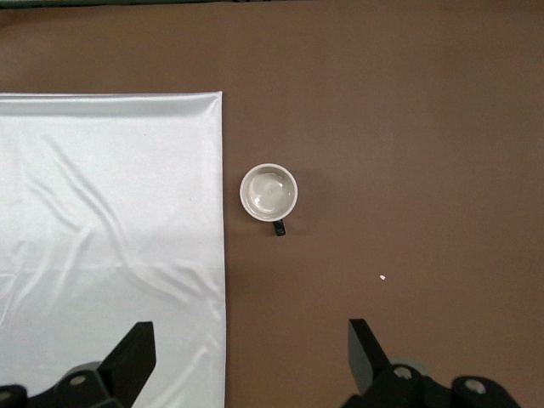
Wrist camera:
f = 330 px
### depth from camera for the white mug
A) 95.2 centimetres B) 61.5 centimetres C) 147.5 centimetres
B

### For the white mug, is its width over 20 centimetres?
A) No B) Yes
A

